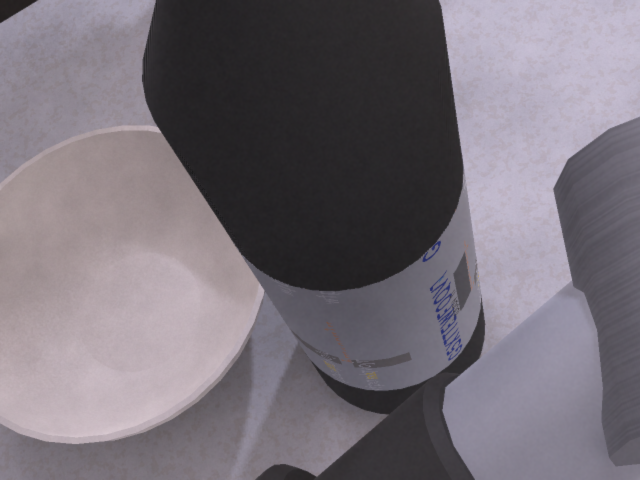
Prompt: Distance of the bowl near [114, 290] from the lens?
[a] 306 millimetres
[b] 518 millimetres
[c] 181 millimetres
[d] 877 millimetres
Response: [b] 518 millimetres

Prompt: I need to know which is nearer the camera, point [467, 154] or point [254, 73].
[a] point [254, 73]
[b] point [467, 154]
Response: [a] point [254, 73]

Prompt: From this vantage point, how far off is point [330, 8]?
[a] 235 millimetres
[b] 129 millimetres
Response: [a] 235 millimetres

